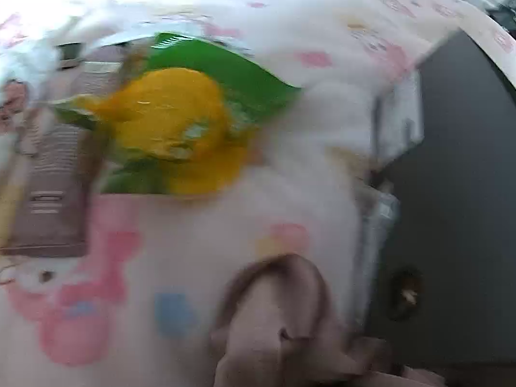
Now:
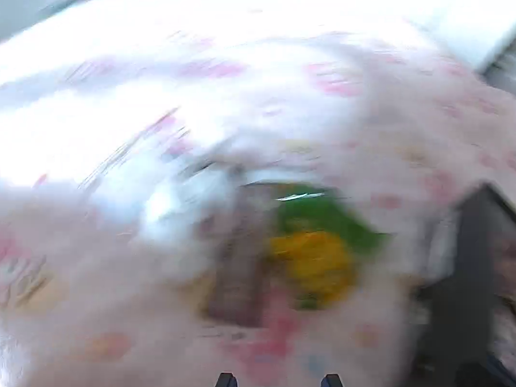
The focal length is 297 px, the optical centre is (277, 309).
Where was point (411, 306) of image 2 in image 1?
[361, 192]
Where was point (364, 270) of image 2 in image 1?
[272, 139]
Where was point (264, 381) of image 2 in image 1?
[90, 347]
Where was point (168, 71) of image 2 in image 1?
out of view
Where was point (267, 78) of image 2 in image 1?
out of view
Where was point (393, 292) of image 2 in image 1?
[327, 171]
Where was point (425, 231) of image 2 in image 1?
[374, 99]
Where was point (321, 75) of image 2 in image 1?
out of view
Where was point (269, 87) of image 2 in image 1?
out of view
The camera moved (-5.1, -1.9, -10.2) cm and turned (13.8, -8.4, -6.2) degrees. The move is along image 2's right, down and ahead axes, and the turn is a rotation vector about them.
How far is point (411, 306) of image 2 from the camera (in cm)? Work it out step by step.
Same point in image 1: (361, 192)
Lens distortion: too large to triangulate
Depth by eye ≈ 26.6 cm
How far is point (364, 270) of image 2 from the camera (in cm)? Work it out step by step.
Same point in image 1: (272, 139)
Lens distortion: too large to triangulate
Depth by eye ≈ 25.9 cm
